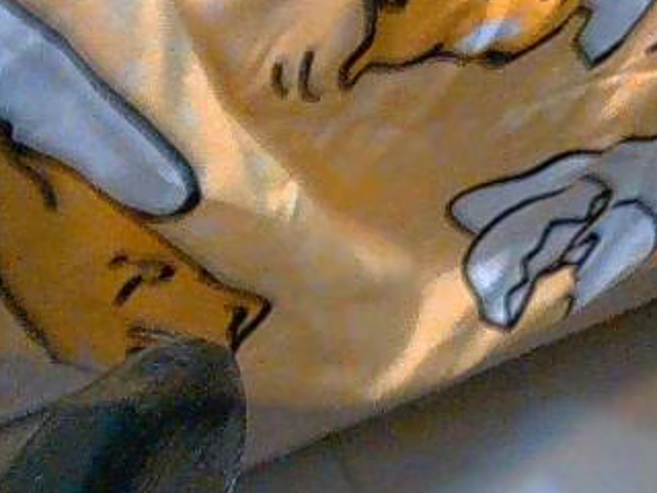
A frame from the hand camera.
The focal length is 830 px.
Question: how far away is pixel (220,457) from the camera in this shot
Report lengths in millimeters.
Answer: Around 98 millimeters.

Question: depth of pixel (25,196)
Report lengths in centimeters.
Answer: Close to 38.6 centimeters.

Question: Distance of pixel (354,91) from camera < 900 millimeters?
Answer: yes

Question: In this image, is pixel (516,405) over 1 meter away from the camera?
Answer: no

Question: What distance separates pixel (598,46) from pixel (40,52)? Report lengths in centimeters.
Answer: ~28.5 centimeters

